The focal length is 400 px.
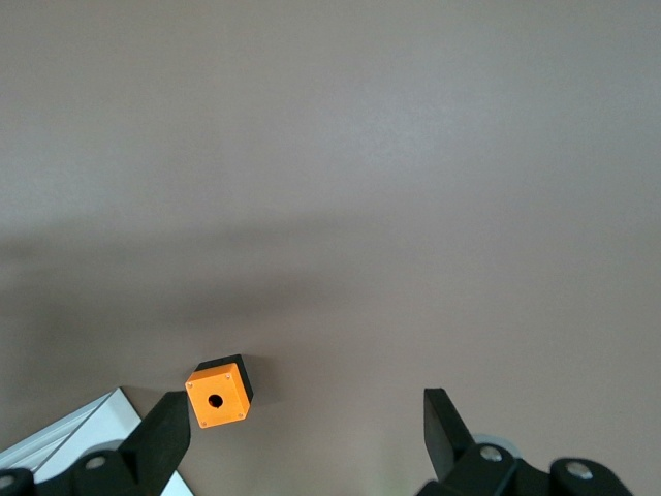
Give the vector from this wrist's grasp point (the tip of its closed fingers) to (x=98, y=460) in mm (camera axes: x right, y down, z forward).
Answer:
(-51, -4, -59)

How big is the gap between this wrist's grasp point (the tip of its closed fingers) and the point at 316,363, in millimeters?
494

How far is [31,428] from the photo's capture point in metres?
0.672

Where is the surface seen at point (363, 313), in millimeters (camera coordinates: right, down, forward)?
(47, 100, 625)

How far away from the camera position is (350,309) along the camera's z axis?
0.624 meters

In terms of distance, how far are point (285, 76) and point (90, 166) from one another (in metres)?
0.319

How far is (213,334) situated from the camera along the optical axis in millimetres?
636

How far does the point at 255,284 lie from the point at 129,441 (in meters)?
0.506

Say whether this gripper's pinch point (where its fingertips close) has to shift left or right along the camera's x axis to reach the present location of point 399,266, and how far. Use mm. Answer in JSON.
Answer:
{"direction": "right", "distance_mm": 112}

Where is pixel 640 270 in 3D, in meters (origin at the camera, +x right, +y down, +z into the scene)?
(0.470, 0.031, 0.604)

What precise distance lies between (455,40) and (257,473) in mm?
750

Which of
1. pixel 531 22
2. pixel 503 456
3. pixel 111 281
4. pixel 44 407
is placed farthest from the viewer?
pixel 44 407

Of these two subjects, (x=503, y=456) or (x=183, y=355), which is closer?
(x=503, y=456)

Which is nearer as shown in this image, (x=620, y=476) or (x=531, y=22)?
(x=531, y=22)

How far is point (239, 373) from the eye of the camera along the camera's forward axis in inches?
24.11

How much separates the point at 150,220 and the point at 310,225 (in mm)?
243

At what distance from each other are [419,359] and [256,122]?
17.34 inches

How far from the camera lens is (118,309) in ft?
2.069

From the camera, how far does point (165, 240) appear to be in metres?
0.609

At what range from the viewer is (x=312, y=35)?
1.804ft

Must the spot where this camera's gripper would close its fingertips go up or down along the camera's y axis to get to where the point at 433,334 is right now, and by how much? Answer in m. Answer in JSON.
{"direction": "down", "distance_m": 0.074}

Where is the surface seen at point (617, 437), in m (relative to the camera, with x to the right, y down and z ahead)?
(0.472, 0.312, 0.658)

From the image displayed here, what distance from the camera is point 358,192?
59.0cm

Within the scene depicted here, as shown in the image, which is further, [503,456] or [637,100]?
[637,100]

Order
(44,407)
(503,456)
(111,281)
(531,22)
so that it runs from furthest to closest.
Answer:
(44,407) → (111,281) → (531,22) → (503,456)

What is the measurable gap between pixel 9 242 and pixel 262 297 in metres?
0.401

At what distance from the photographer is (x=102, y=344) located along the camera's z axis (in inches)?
25.27
